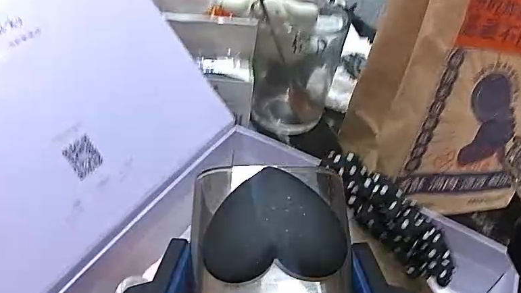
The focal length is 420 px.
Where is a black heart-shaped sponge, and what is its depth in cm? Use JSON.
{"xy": [272, 218], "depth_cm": 10.0}
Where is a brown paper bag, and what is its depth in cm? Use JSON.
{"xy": [512, 14], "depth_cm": 21.4}
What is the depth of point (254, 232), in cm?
9.8
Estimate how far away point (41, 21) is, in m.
0.21
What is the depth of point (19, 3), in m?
0.20
